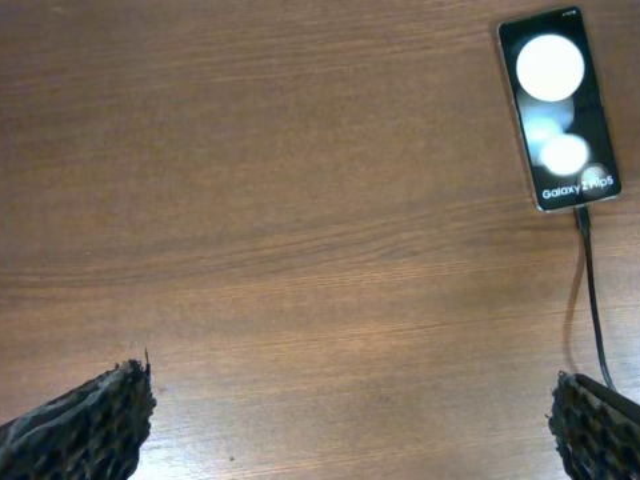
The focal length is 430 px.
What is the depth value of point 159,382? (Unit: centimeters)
Around 39.9 cm.
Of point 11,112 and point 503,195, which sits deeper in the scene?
Point 11,112.
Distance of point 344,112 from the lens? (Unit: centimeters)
Around 38.1 cm.
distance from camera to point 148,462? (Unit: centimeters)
Around 39.8 cm.
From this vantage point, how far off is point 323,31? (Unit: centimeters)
Around 38.6 cm.
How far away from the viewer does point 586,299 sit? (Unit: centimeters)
Around 34.6 cm.
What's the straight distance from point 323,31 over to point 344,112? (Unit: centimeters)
Around 7.6 cm.
